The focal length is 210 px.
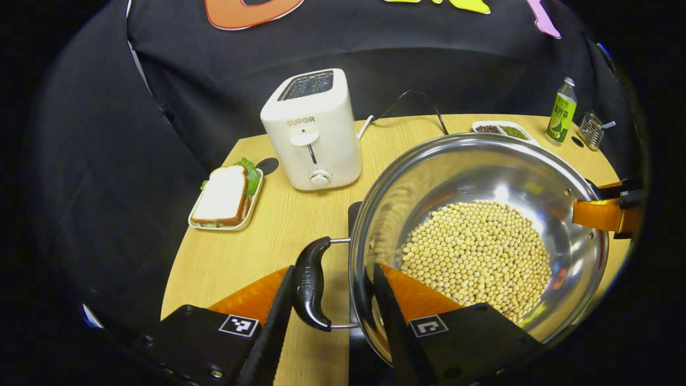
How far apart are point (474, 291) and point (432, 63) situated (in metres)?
0.57

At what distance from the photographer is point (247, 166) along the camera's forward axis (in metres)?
0.37

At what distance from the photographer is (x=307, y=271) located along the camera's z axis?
13.0 centimetres

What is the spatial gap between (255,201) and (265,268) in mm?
134

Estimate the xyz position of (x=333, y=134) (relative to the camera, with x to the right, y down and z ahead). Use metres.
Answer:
(-0.012, -0.085, 0.260)

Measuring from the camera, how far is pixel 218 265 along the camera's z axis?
0.26 metres

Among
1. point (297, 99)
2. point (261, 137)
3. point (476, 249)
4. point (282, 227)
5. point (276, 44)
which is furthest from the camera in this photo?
point (261, 137)

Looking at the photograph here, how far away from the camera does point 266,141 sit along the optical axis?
0.49m

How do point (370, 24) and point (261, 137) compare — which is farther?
point (261, 137)

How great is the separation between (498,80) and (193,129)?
1007 millimetres

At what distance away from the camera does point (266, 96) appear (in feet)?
1.59

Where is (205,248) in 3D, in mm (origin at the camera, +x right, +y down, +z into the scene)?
(-226, 108, 283)

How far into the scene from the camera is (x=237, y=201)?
298 mm

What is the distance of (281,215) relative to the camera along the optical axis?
0.32 meters

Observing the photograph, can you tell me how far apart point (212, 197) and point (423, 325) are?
13.89 inches

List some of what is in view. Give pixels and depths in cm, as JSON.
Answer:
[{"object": "steel pot", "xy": [448, 171], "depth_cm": 20.4}, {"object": "black side handle", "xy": [310, 283], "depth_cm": 12.3}, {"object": "white toaster", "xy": [313, 128], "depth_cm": 24.6}, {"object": "small plate", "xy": [246, 220], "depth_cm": 29.9}]

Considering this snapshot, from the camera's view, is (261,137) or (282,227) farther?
(261,137)

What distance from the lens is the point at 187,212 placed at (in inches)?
23.97
